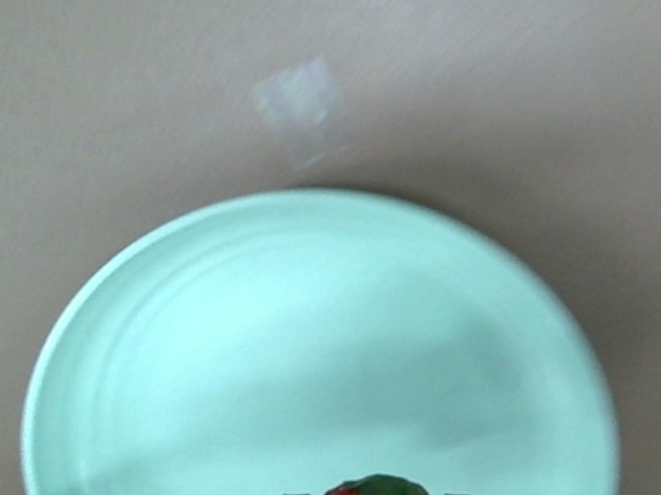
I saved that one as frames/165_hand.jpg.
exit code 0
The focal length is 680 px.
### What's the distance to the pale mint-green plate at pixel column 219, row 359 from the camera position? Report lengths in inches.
approximately 9.5 inches

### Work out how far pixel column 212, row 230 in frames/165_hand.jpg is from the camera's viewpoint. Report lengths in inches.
approximately 8.7 inches

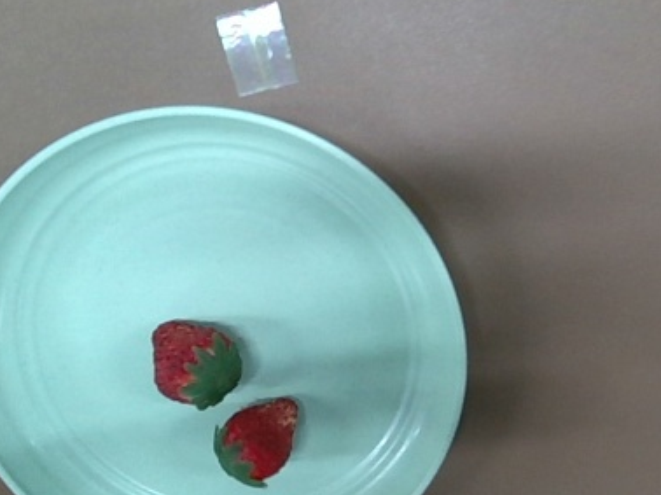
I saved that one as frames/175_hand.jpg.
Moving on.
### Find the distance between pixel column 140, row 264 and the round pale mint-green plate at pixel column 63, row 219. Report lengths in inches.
approximately 1.3 inches

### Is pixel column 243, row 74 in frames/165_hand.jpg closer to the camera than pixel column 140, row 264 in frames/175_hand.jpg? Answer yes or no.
yes

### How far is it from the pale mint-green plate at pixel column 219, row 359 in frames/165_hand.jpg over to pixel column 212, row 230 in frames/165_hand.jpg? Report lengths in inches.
approximately 1.9 inches

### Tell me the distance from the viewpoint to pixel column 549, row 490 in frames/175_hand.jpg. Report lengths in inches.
approximately 11.5 inches

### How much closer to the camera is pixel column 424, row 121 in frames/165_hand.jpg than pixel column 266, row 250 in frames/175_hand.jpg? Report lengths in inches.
2.0 inches

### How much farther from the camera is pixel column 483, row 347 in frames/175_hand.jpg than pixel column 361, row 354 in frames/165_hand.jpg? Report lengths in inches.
1.8 inches

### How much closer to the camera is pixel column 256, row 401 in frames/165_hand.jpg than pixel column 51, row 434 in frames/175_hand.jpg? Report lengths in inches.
1.9 inches

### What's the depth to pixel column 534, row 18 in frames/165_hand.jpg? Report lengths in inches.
approximately 8.3 inches

